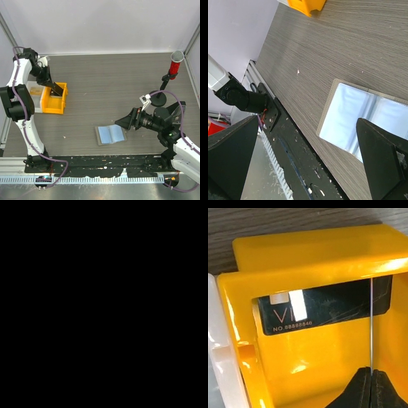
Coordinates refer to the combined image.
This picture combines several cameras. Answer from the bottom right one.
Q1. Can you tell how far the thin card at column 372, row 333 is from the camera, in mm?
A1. About 257 millimeters.

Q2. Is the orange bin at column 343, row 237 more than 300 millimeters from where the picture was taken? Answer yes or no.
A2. No.

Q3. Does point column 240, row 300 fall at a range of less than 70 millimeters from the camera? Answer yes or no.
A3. No.

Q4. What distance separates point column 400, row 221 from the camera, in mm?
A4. Roughly 220 millimeters.

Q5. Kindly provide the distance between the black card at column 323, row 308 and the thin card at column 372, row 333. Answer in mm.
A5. It's about 72 millimeters.

